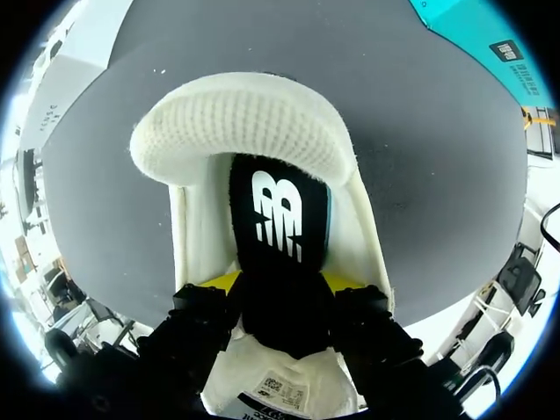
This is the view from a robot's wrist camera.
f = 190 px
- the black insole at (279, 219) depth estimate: 0.10 meters
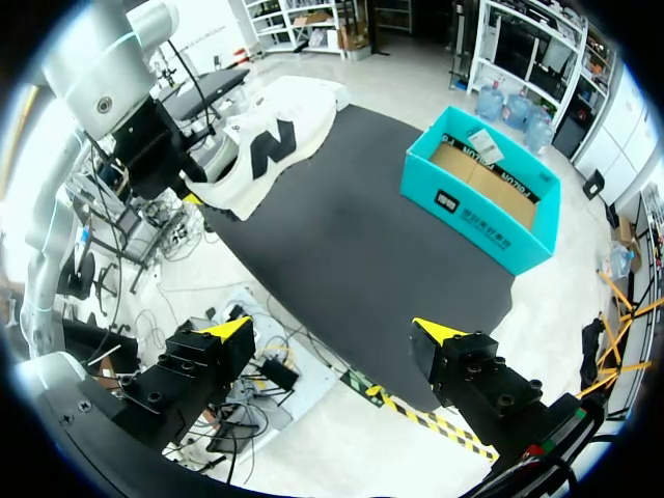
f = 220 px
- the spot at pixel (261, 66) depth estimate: 3.08 meters
